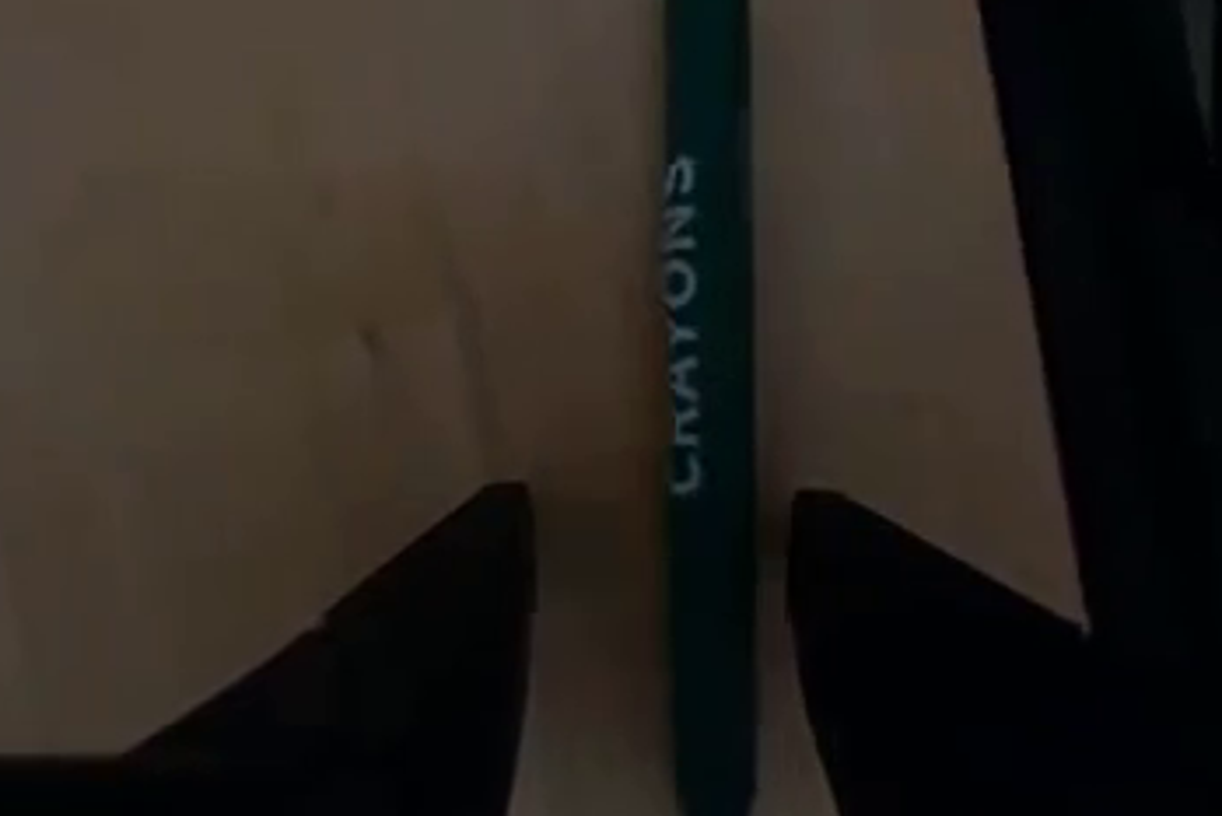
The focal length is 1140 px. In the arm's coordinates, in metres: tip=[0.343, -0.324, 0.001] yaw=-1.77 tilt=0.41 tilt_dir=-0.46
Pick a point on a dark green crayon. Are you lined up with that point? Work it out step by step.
Dark green crayon: pixel (705, 348)
Going straight down, the gripper lands at: (675, 554)
Offset right in the image ≈ 0.002 m
Offset up in the image ≈ 0.020 m
Image right, in the arm's axes = (cos(yaw), sin(yaw)) = (cos(-1.77), sin(-1.77)) = (-0.198, -0.980)
Image up, in the arm's axes = (-sin(yaw), cos(yaw)) = (0.980, -0.198)
Move = offset right × image right + offset up × image up = 0.002 × (-0.198, -0.980) + 0.020 × (0.980, -0.198) = (0.019, -0.006) m
Target = tip + move = (0.343, -0.324) + (0.019, -0.006) = (0.362, -0.330) m
Distance to move = √(0.019² + (-0.006)²) = 0.01992 m
Lined up (within 0.02 m)? 0.01992 < 0.02, so yes
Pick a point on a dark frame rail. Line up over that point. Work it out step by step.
Dark frame rail: pixel (1090, 169)
Going straight down, the gripper lands at: (675, 554)
Offset right in the image ≈ 0.043 m
Offset up in the image ≈ 0.038 m
Image right, in the arm's axes = (cos(yaw), sin(yaw)) = (cos(-1.77), sin(-1.77)) = (-0.198, -0.980)
Image up, in the arm's axes = (-sin(yaw), cos(yaw)) = (0.980, -0.198)
Move = offset right × image right + offset up × image up = 0.043 × (-0.198, -0.980) + 0.038 × (0.980, -0.198) = (0.029, -0.050) m
Target = tip + move = (0.343, -0.324) + (0.029, -0.050) = (0.372, -0.374) m
Distance to move = √(0.029² + (-0.050)²) = 0.058 m
Lined up before the move (within 0.02 m)? 0.058 ≥ 0.02, so no
